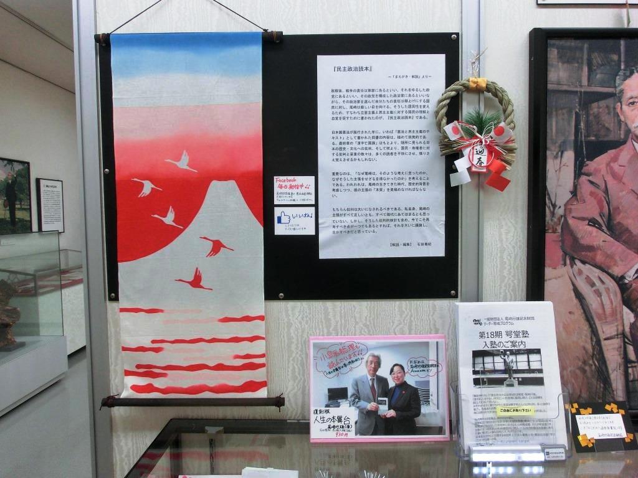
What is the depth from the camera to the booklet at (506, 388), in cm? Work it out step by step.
Edge pixels: (511, 301), (511, 446)
Physical size parallel to the image plane ≈ 30.3 cm
Size in pixels = 446 − 301 = 145 px
Focal length ≈ 440 px
Depth = focal length × physical size ÷ size in pixels = 440 × 30.3 ÷ 145 = 91.9 cm
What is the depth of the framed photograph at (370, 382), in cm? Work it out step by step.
Edge pixels: (308, 388), (448, 388)
Physical size parallel to the image plane ≈ 30.7 cm
Size in pixels = 448 − 308 = 140 px
Depth = focal length × physical size ÷ size in pixels = 440 × 30.7 ÷ 140 = 96.5 cm
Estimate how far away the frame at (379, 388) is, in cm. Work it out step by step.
Edge pixels: (309, 388), (448, 388)
Physical size parallel to the image plane ≈ 30.4 cm
Size in pixels = 448 − 309 = 139 px
Depth = focal length × physical size ÷ size in pixels = 440 × 30.4 ÷ 139 = 96.2 cm
